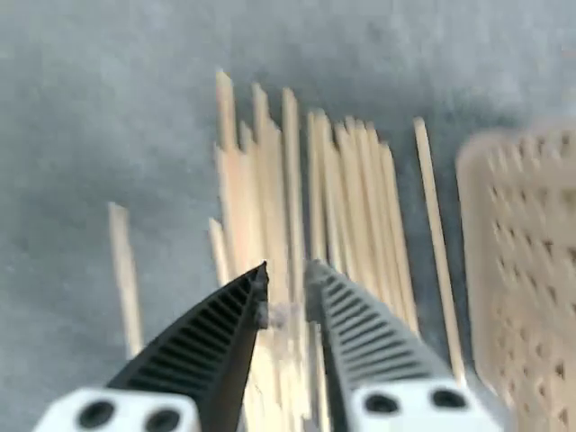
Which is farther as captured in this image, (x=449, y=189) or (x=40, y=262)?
(x=40, y=262)

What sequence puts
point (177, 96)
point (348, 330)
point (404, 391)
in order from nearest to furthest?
point (404, 391)
point (348, 330)
point (177, 96)

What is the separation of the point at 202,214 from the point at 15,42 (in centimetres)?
16.6

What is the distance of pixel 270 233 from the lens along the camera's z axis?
23.0 centimetres

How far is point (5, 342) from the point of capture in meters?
0.272

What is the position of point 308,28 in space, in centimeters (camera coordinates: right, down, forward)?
(1.1, -10.1, 22.2)

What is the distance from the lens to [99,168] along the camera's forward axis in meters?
0.249

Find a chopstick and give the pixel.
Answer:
[289, 379]

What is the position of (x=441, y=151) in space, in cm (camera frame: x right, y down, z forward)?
(8.0, -3.3, 21.2)

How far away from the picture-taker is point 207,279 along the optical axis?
24.1 cm

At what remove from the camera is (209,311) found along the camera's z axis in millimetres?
106

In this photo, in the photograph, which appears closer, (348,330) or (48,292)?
(348,330)

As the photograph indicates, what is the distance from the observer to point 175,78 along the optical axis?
23.7 cm

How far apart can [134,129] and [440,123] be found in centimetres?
17.4

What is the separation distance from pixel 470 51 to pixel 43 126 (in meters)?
0.252

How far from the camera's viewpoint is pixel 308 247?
0.742ft

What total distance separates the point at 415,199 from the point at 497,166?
46 mm

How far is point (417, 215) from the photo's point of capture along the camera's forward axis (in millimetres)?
216
